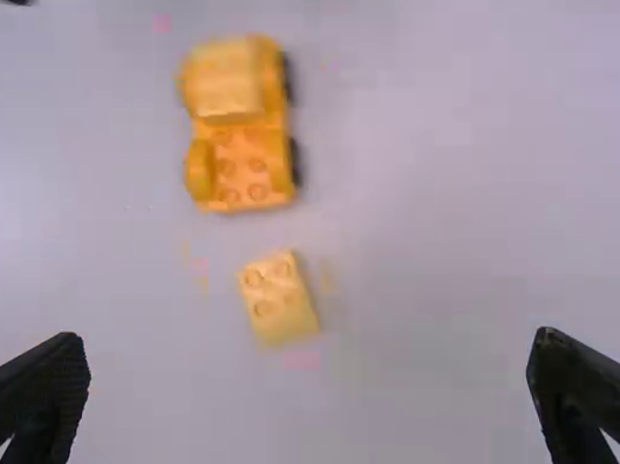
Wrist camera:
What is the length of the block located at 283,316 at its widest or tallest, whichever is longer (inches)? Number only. 1.8
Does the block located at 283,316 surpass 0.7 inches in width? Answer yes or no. Yes
